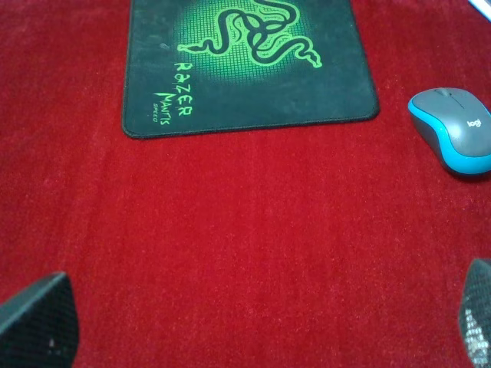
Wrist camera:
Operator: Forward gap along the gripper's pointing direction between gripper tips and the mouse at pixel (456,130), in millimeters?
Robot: Estimated 266 millimeters.
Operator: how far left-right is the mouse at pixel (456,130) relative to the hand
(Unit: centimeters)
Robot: Close to 16.6 centimeters right.
